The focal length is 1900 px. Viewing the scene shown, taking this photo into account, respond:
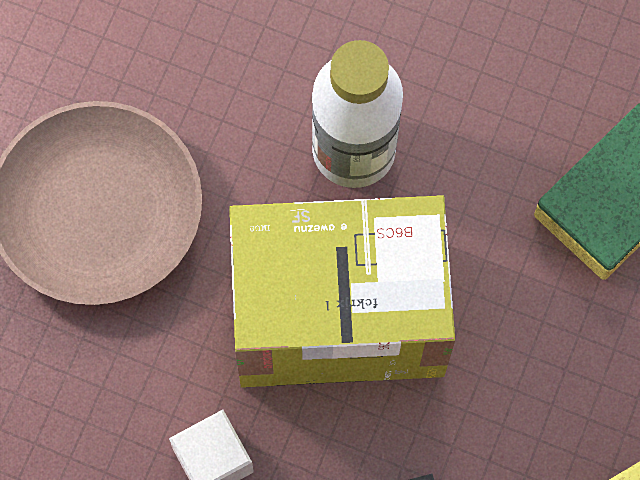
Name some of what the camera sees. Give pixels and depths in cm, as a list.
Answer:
- bowl [97, 202]: 107.3 cm
- box [341, 291]: 97.6 cm

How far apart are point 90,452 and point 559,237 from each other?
28.6cm

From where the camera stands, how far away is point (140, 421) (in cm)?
104.1

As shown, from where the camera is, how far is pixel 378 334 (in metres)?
0.970

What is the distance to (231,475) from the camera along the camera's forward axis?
1006mm

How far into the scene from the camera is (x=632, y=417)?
41.06 inches

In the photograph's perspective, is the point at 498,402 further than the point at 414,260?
Yes

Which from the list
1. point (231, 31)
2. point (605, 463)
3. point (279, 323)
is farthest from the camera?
point (231, 31)

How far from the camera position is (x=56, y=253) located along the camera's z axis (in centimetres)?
106.4

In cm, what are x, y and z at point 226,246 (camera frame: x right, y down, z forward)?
(-5.3, 0.4, 107.0)

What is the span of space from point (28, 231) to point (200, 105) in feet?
0.404

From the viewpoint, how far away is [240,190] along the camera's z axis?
42.53 inches

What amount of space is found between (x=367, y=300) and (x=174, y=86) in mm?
204

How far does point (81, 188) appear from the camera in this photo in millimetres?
1076

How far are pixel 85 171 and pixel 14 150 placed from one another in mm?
42

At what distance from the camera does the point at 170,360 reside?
1.051m

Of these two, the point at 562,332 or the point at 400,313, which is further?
the point at 562,332

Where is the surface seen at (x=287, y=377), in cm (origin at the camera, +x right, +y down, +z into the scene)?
(-1.8, 7.4, 102.9)
